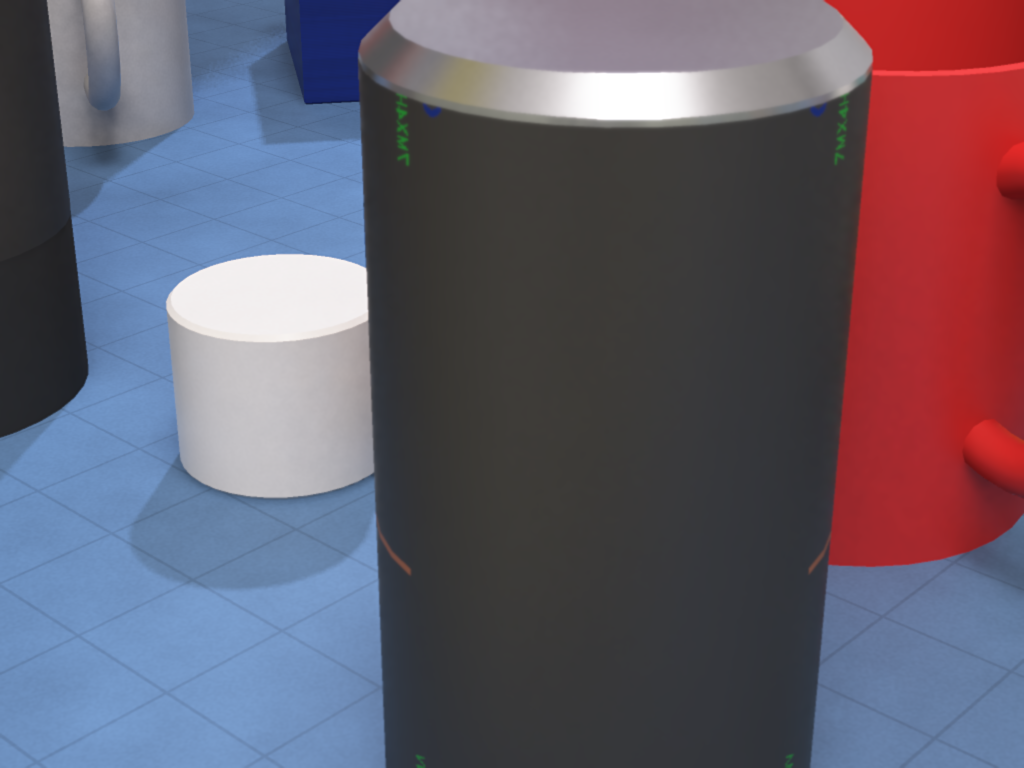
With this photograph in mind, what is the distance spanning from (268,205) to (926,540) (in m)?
0.256

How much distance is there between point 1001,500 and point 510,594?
149mm

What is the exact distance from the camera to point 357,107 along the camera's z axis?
2.019 ft

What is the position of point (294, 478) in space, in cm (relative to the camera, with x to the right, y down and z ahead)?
(-4.4, 1.9, 35.6)

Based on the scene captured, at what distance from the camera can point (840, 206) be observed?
0.708 ft

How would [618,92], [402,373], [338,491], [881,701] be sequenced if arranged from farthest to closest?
[338,491] > [881,701] > [402,373] > [618,92]

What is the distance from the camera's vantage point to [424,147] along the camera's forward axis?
0.208m

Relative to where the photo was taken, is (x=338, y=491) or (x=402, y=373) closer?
(x=402, y=373)

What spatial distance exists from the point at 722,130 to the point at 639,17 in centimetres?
3.1

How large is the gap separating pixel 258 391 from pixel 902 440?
0.125 m

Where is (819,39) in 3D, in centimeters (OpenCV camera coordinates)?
(3.7, -4.2, 21.2)

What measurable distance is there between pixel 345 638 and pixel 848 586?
0.095m

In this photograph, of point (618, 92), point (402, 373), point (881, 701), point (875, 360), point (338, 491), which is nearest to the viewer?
point (618, 92)

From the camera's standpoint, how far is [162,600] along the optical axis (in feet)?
1.064

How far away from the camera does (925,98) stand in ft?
0.969

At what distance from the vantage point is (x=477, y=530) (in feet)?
0.738

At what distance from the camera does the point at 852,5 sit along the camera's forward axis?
1.202ft

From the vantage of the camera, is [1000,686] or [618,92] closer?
[618,92]

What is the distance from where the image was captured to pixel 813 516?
234 millimetres

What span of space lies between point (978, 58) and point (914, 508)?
9.7 centimetres

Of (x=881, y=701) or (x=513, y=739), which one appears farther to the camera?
(x=881, y=701)

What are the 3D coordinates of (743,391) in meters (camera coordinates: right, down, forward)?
(0.029, 0.001, 0.215)

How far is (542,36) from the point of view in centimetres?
21.4
